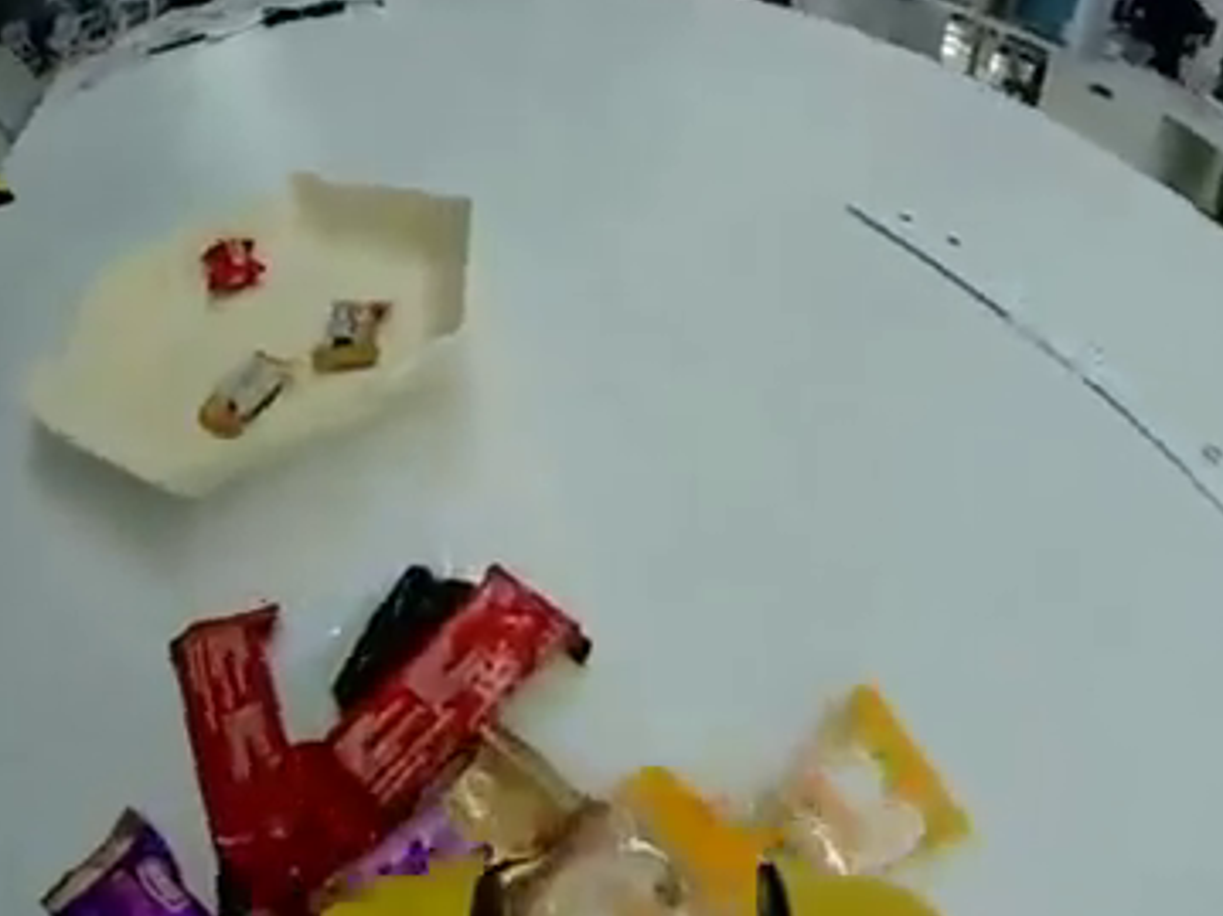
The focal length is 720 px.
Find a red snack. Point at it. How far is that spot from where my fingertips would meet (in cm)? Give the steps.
Where the fingertips would meet: at (698, 847), depth ≈ 12.8 cm
Red snack: at (424, 716), depth ≈ 17.1 cm
Forward = object depth - fingertip depth = 17.1 - 12.8 = 4.3 cm
Right of the fingertips ≈ -6.5 cm
Down from the fingertips ≈ -1.5 cm
Distance = √(forward² + right² + down²) = √(4.3² + (-6.5)² + (-1.5)²) = 7.9 cm
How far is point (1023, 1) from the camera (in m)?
1.539
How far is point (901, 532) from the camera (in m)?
0.239
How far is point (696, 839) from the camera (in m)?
0.159
